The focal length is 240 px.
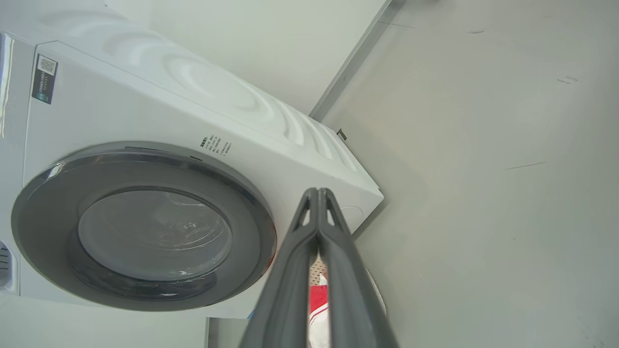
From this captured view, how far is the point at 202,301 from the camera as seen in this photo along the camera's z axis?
1.978 ft

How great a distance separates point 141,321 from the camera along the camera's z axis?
3.441ft

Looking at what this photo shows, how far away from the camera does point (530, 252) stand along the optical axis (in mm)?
360

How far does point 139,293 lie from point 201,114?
0.48 metres

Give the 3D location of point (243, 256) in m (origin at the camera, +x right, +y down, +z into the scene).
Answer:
(-0.150, 0.155, 0.557)

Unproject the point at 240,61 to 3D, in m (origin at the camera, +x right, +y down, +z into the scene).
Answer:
(-0.243, -0.467, 0.858)

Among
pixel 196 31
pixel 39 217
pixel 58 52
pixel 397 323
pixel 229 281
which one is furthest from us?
pixel 196 31

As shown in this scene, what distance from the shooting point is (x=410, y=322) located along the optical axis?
47.5 centimetres

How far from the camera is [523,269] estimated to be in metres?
0.36

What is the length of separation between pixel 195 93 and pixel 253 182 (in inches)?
7.43

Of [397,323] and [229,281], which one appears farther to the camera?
[229,281]

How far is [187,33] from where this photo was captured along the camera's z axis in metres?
0.78

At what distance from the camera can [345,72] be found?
947mm

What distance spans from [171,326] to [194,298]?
76.0 centimetres

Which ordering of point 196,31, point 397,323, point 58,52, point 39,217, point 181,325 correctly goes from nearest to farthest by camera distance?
point 58,52 < point 39,217 < point 397,323 < point 196,31 < point 181,325

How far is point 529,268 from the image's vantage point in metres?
0.35

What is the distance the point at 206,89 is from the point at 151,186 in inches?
8.31

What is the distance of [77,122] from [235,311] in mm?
610

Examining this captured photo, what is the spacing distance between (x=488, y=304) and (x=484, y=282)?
0.117 feet

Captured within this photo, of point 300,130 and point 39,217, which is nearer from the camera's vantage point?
point 39,217

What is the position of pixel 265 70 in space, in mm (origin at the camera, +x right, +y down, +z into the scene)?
(-157, -450, 888)

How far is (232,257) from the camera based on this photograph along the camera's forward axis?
566 millimetres
